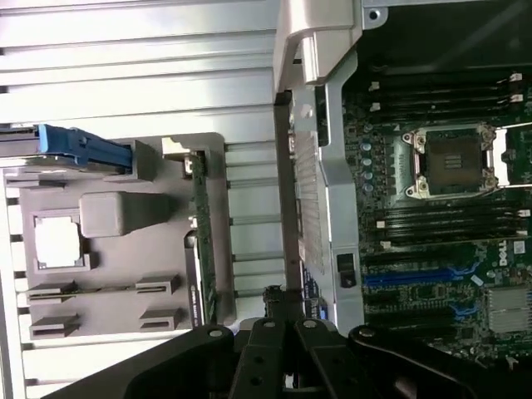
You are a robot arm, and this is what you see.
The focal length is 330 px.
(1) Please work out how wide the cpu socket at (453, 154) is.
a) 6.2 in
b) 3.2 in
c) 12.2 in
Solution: b
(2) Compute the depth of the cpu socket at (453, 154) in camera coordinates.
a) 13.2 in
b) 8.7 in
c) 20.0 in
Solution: a
